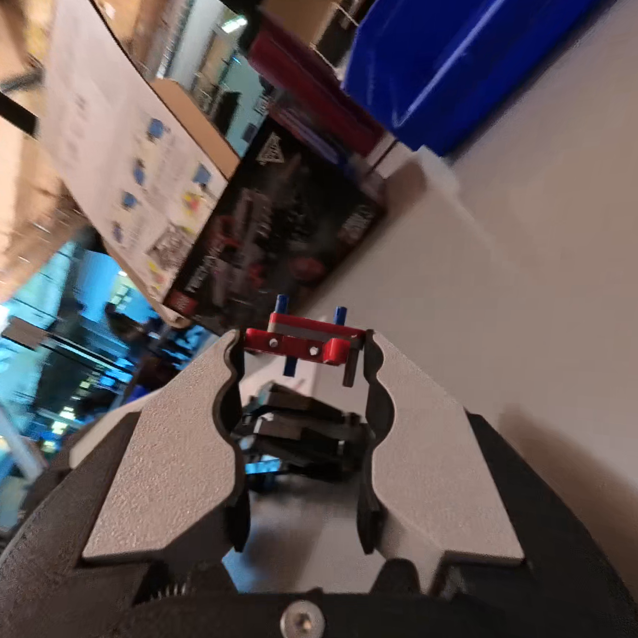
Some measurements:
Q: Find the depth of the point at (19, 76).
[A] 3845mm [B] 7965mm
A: A
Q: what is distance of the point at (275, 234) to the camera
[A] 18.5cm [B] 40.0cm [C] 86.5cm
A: B
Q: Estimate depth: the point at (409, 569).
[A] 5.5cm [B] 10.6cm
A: A
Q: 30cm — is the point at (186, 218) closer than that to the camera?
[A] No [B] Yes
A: A
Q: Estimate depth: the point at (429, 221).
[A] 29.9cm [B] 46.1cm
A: A
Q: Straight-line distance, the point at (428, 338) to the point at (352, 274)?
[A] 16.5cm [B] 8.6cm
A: A
